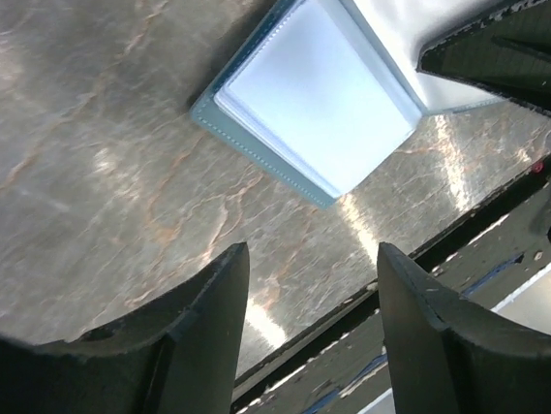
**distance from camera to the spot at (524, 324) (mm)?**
Its depth is about 452 millimeters.

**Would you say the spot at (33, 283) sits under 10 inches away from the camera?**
yes

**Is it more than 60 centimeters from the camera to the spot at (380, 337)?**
no

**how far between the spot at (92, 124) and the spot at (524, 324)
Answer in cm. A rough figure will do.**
approx 48 centimeters

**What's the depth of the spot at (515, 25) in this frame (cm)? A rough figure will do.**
The spot at (515, 25) sits about 16 centimeters away.

